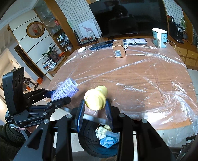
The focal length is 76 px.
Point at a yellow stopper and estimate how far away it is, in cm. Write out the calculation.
Pixel: (96, 99)
Edges: (94, 88), (99, 109)
Size in the image = sqrt((99 - 94)^2 + (109 - 88)^2) = 22 px
Actual size: about 3.4 cm
Depth = focal length * actual size / size in the image = 76 * 3.4 / 22 = 11.7 cm
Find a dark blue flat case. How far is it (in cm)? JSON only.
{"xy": [101, 45], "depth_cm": 39.6}
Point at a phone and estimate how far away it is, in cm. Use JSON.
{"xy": [136, 41], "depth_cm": 31.9}
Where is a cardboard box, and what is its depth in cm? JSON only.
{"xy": [119, 50], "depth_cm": 26.8}
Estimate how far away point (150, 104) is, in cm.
14.5
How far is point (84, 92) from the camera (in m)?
0.25
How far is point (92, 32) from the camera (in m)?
1.47
